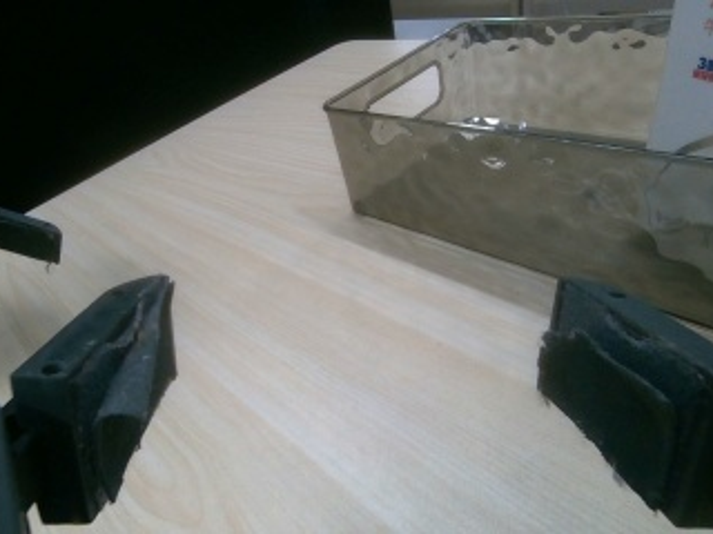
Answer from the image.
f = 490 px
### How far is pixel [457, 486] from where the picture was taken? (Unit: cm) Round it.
18 centimetres

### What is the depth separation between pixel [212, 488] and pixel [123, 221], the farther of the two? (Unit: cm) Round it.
21 centimetres

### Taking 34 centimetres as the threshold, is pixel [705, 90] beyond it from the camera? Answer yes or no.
no

